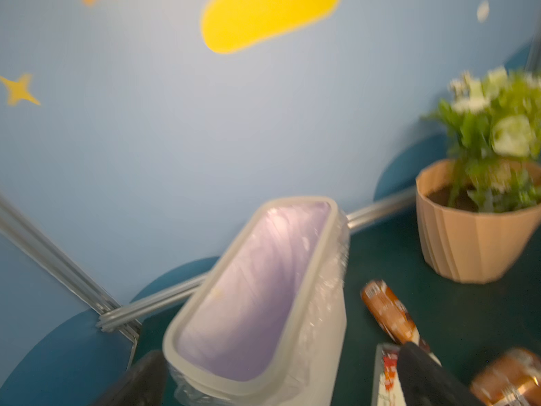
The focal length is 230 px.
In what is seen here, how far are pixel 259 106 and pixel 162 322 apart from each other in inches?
21.83

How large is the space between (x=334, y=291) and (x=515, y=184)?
14.29 inches

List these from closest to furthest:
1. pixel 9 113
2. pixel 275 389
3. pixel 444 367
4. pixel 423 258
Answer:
pixel 275 389 → pixel 444 367 → pixel 9 113 → pixel 423 258

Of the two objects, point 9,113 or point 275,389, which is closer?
point 275,389

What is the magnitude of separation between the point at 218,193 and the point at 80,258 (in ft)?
1.121

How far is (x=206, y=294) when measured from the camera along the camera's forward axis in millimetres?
280

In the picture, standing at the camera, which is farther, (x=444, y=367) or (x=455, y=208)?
(x=455, y=208)

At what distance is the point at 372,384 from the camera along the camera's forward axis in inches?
14.51

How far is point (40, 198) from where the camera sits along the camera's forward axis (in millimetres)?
462

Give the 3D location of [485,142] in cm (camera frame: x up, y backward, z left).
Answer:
(9.0, -36.7, -34.8)

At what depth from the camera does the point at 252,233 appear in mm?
355

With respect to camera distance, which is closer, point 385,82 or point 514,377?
point 514,377

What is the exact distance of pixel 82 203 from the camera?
1.576 feet

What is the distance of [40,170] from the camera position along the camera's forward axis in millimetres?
439

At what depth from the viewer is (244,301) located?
337 millimetres

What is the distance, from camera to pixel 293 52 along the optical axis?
16.88 inches

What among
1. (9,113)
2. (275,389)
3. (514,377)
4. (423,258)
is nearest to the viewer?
(275,389)

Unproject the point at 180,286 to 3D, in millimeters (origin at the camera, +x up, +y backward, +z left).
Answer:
(-195, -567, 221)

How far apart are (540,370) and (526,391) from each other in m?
0.037

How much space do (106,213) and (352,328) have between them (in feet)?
1.844

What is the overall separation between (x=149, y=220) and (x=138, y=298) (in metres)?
0.232

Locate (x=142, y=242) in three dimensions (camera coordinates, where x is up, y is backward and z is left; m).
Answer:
(-0.088, -0.542, 0.298)

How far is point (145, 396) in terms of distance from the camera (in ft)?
0.245
